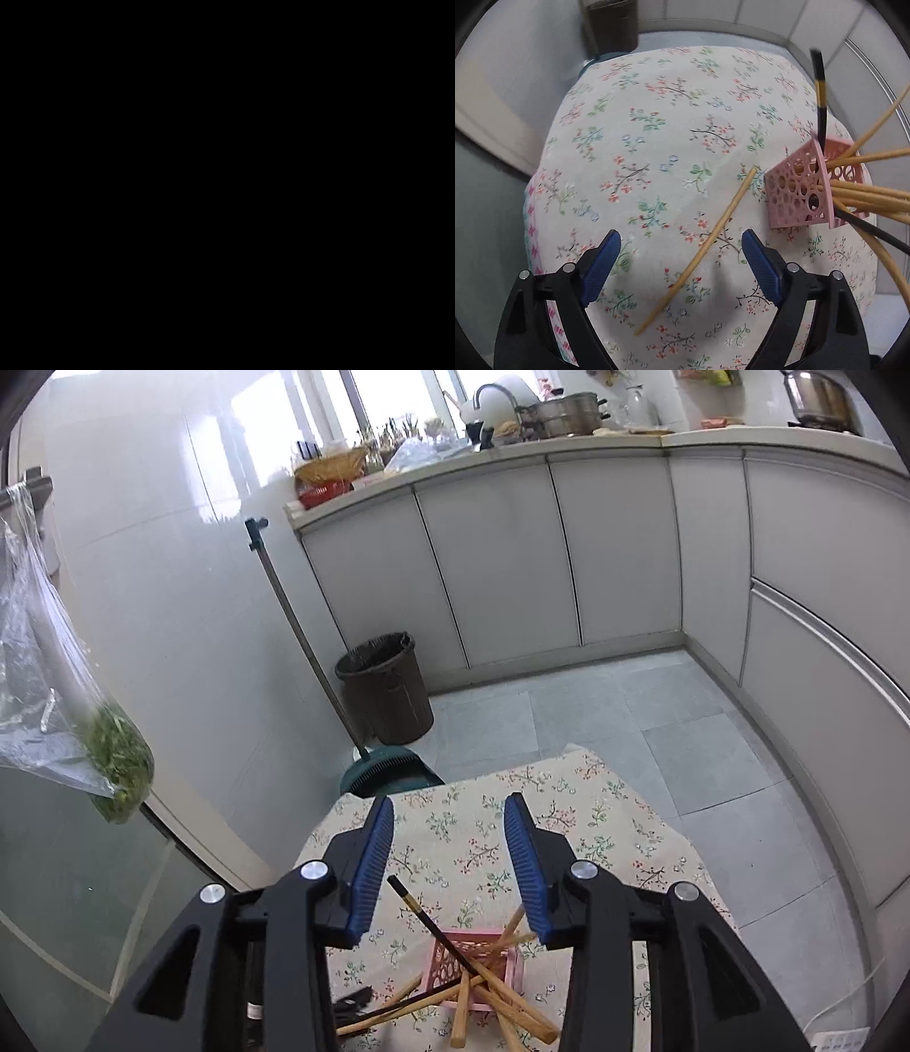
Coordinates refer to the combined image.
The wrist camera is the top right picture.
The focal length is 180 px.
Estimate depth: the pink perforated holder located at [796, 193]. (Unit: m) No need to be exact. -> 0.14 m
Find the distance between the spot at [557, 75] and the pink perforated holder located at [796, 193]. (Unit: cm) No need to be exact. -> 72 cm
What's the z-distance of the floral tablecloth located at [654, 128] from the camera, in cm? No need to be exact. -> 22 cm
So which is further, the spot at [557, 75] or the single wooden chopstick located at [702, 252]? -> The spot at [557, 75]
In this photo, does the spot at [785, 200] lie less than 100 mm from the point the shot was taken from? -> Nope
